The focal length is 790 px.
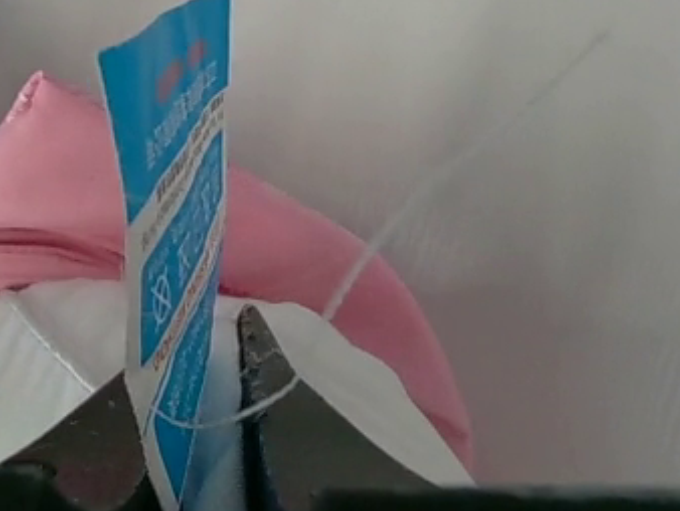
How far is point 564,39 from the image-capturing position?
0.37 meters

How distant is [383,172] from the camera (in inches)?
15.95

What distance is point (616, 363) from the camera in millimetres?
342

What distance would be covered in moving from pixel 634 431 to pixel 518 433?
47mm

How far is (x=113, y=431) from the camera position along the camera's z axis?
0.09 m

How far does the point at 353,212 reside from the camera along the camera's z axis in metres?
0.41

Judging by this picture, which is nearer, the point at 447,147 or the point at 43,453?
the point at 43,453

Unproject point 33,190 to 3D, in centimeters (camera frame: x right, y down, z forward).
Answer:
(-8.8, -1.9, 21.7)

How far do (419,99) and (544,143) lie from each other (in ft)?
0.22

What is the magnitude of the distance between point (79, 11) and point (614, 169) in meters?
0.38

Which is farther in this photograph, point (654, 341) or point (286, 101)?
point (286, 101)

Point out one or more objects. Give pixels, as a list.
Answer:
- blue tag (180, 208)

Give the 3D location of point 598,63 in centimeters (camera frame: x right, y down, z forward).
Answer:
(11.2, -8.5, 35.8)

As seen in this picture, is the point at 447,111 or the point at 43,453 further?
the point at 447,111

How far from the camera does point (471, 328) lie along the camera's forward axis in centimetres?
37.4

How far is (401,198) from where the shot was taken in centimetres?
39.9

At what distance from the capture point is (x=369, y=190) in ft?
1.34

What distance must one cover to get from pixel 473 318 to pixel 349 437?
0.955 feet
